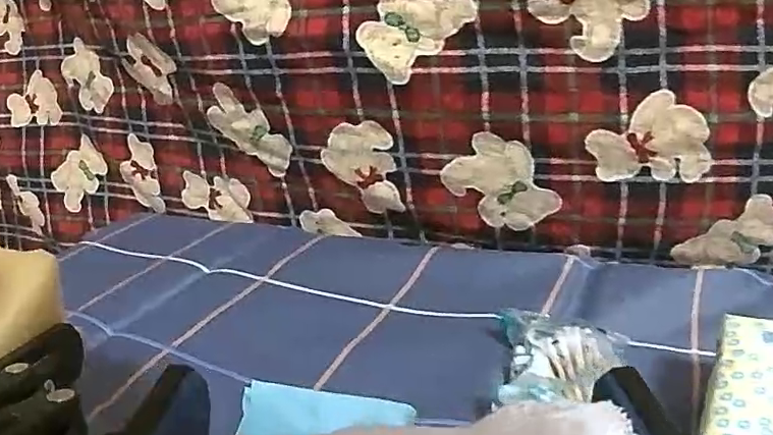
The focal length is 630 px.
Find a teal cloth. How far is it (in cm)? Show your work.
Position in the image: (274, 410)
Opposite edges: (242, 409), (415, 409)
Span in the image = 415 - 242 = 173 px
Actual span ≈ 7.5 cm
Depth = focal length × actual span / span in the image = 630 × 7.5 / 173 = 27.3 cm
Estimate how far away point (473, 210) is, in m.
0.419
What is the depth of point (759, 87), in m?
0.316
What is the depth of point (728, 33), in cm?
31.1
